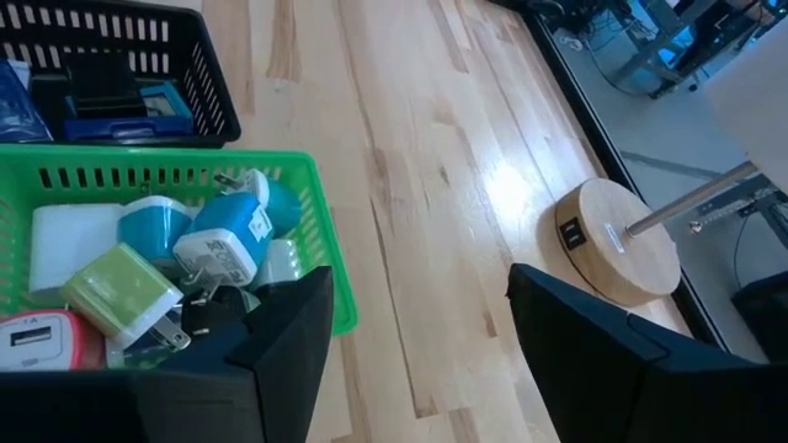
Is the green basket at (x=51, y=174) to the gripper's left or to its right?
Left
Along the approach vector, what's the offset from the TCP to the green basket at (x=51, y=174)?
88mm
